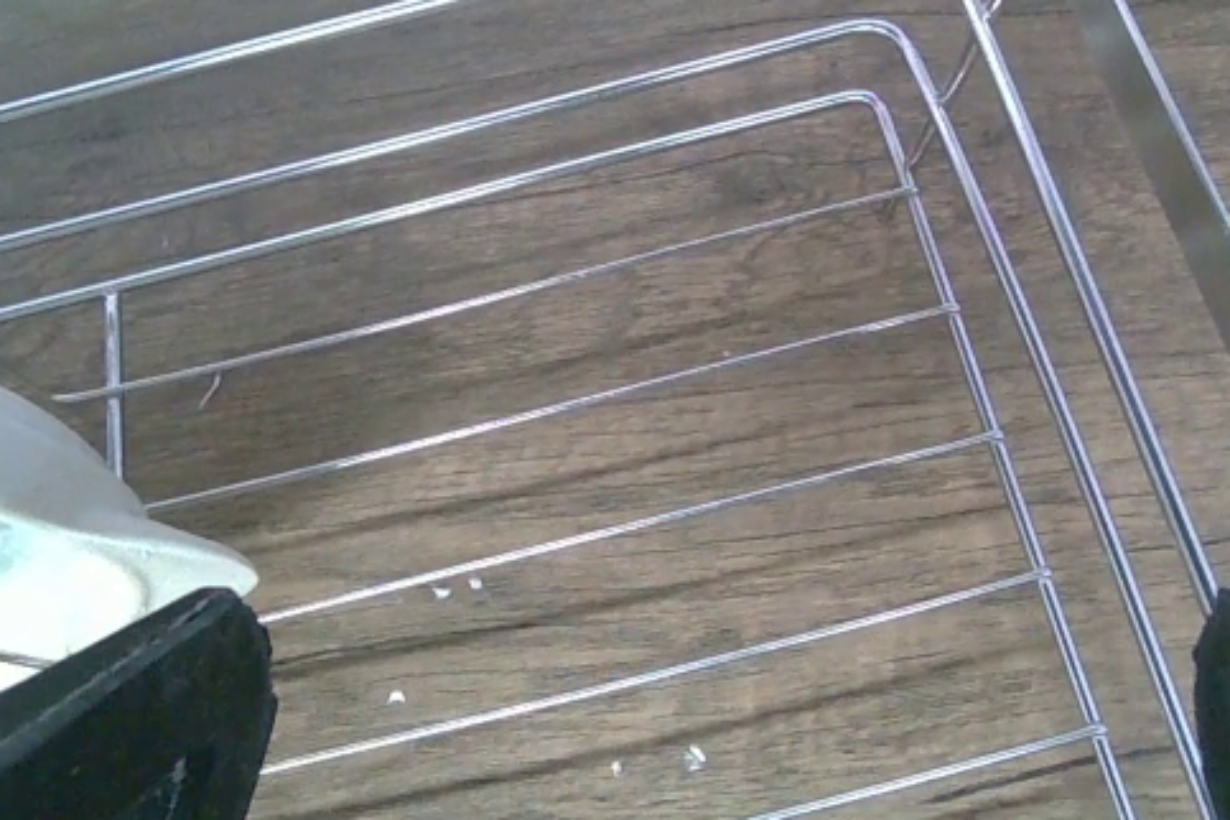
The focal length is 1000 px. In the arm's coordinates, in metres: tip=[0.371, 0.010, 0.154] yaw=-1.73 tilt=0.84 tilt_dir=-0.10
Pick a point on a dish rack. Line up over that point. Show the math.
Dish rack: at (571, 306)
Spot straight below the gripper: (777, 687)
Error right in the picture ≈ -0.051 m
Error up in the picture ≈ 0.092 m
Picture right, in the arm's axes = (cos(yaw), sin(yaw)) = (cos(-1.73), sin(-1.73)) = (-0.159, -0.987)
Picture up, in the arm's axes = (-sin(yaw), cos(yaw)) = (0.987, -0.159)
Move = error right × picture right + error up × picture up = -0.051 × (-0.159, -0.987) + 0.092 × (0.987, -0.159) = (0.099, 0.036) m
New position = tip + move = (0.371, 0.010) + (0.099, 0.036) = (0.470, 0.046) m
Length of the move = √(0.099² + 0.036²) = 0.105 m
Lined up before the move (within 0.02 m)? 0.105 ≥ 0.02, so no
